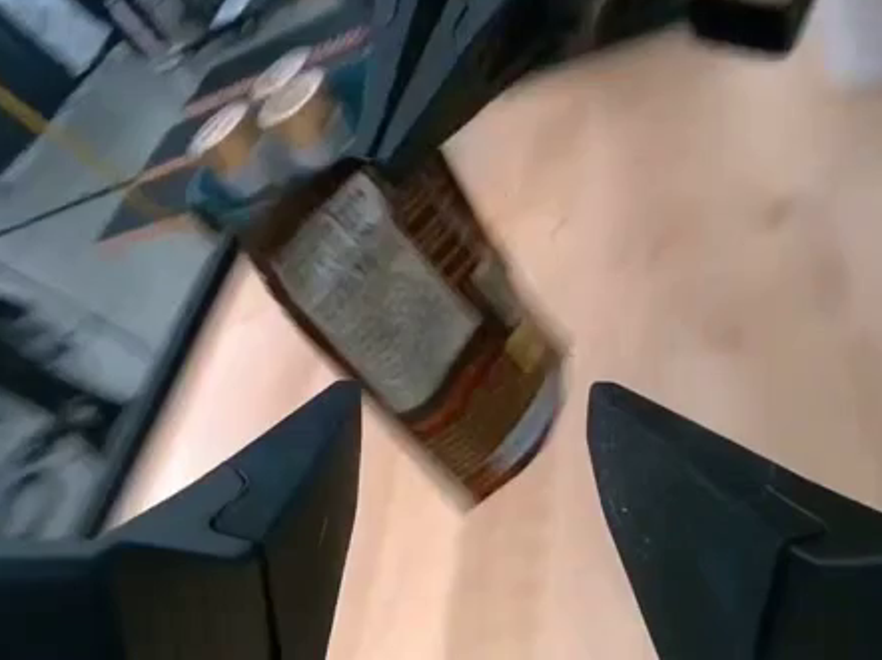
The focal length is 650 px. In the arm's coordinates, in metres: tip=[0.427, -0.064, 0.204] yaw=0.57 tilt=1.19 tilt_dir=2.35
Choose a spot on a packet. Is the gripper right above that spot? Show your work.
Packet: at (410, 322)
Where the gripper would land: below the image
Gap right in the image ≈ -0.033 m
Gap up in the image ≈ 0.070 m
Image right, in the arm's axes = (cos(yaw), sin(yaw)) = (cos(0.57), sin(0.57)) = (0.842, 0.540)
Image up, in the arm's axes = (-sin(yaw), cos(yaw)) = (-0.540, 0.842)
Move = gap right · image right + gap up · image up = -0.033 · (0.842, 0.540) + 0.070 · (-0.540, 0.842) = (-0.066, 0.041) m
New position = tip + move = (0.427, -0.064) + (-0.066, 0.041) = (0.361, -0.023) m
Length of the move = √((-0.066)² + 0.041²) = 0.078 m
Lined up (within 0.02 m)? 0.078 ≥ 0.02, so no
